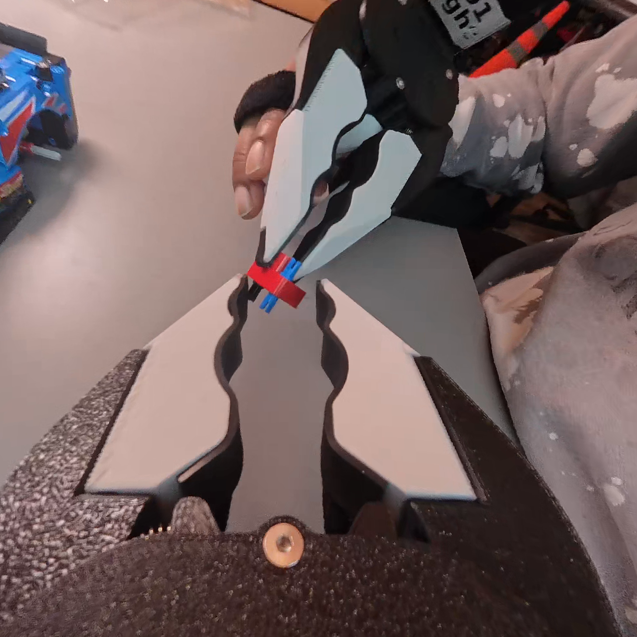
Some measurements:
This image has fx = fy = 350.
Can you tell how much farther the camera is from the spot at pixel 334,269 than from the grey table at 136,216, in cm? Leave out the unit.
3.9
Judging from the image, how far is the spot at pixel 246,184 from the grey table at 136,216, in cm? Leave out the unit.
10.0
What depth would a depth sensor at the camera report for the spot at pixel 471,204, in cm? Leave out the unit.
35.2
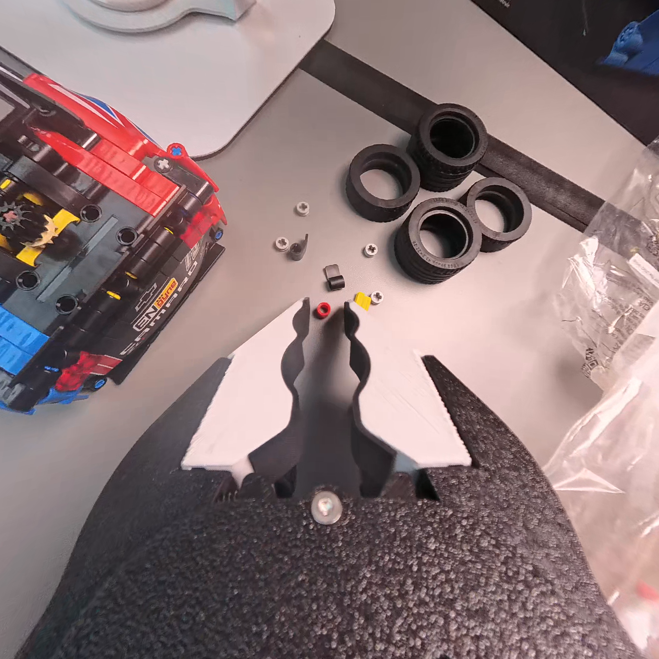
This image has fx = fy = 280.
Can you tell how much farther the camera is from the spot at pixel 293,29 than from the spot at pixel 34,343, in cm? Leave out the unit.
8.6
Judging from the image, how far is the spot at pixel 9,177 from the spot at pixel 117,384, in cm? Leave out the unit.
9.2
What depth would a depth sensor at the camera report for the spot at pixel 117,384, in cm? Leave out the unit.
14.0
